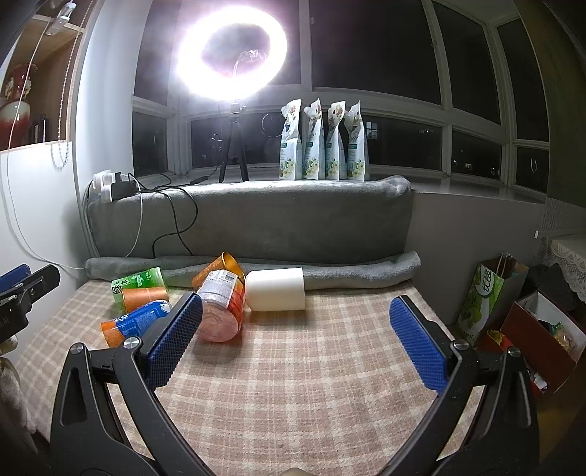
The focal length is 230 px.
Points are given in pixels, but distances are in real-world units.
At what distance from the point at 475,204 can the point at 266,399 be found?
0.609 meters

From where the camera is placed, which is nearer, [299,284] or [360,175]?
[299,284]

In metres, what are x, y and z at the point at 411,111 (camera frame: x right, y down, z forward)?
(0.665, -0.686, 1.032)

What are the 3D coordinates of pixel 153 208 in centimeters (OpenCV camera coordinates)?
(-31.4, -5.2, 43.1)

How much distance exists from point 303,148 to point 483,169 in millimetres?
1442

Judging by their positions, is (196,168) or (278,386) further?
(196,168)

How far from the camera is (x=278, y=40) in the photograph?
39.4cm

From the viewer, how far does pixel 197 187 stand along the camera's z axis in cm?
44.7

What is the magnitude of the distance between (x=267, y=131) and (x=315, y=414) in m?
1.197

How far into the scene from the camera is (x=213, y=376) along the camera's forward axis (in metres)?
0.237

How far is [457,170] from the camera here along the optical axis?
114.0cm

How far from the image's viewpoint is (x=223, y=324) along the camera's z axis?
28.5 cm

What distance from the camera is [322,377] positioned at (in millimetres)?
241

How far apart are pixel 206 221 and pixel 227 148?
0.181 meters

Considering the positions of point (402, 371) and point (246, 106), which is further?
point (246, 106)

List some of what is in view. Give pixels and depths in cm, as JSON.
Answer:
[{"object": "white cup", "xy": [275, 289], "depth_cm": 34.6}]

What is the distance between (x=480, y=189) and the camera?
117.5 centimetres

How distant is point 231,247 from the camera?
461 millimetres
